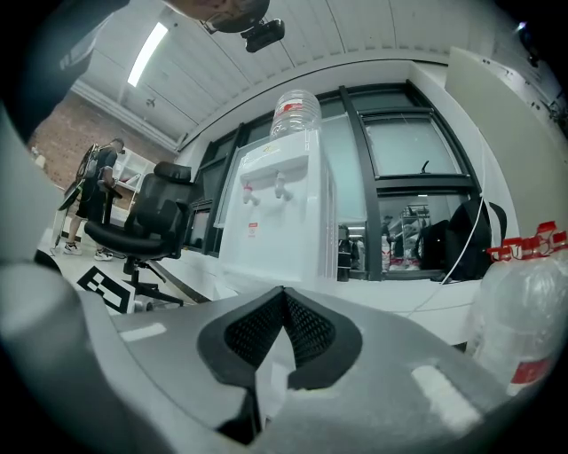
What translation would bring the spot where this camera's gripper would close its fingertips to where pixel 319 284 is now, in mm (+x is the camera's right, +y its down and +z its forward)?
(70, 64, 133)

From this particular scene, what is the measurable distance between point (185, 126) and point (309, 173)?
3.323 meters

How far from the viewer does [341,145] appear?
3.479 feet

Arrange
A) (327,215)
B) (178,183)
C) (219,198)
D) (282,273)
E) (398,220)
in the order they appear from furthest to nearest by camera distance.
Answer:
(219,198)
(178,183)
(398,220)
(327,215)
(282,273)

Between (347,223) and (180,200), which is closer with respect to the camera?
(180,200)

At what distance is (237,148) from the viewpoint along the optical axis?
5.807 ft

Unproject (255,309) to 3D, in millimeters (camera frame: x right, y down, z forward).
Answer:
(-17, 50, 68)

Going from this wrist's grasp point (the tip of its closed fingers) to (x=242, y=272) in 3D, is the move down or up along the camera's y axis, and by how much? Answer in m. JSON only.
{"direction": "down", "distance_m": 0.056}

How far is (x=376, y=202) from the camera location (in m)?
0.775

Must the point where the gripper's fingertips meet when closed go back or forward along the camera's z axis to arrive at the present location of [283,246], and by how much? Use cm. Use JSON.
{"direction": "forward", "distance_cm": 19.8}

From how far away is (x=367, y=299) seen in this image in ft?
1.549

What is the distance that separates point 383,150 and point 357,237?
2.483ft

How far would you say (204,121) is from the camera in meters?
1.963

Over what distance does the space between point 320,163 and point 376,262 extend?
0.713m

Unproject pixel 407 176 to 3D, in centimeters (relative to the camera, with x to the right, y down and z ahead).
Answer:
(84.2, -32.4, 71.1)

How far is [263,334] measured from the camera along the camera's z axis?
7.1cm

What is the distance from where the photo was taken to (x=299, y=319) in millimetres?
76

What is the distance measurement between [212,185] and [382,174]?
2035mm

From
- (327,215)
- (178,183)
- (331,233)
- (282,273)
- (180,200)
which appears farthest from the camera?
(178,183)

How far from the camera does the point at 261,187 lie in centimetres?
39.6

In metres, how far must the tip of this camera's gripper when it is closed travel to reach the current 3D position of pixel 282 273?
0.184

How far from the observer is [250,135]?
1.865 meters

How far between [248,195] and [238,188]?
8.8 centimetres

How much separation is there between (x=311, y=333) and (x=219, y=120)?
2.725 m

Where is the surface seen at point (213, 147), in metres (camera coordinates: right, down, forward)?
(-1.419, -1.478, 2.251)

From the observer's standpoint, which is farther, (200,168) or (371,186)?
(200,168)
